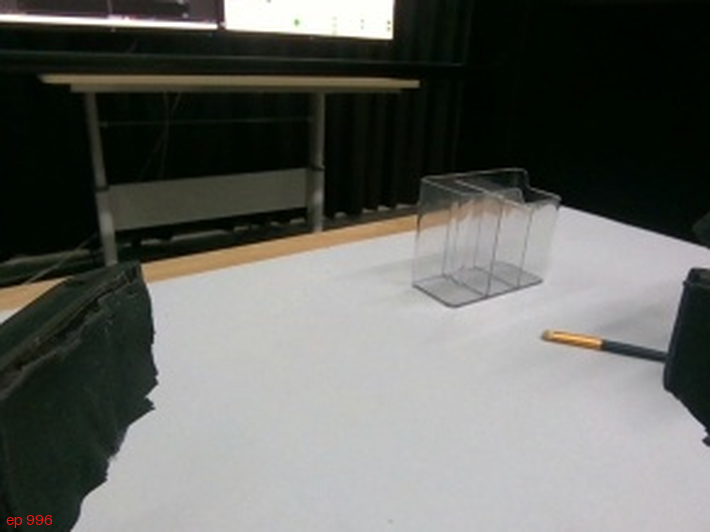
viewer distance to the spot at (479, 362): 15.0 in
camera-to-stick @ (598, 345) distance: 15.9 in
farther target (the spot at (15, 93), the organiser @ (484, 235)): the spot at (15, 93)
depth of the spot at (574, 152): 49.8 in
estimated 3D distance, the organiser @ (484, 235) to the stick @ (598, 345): 4.9 in
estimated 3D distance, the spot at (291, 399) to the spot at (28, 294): 12.0 in
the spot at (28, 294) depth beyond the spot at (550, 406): 5.7 in
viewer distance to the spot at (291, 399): 13.0 in
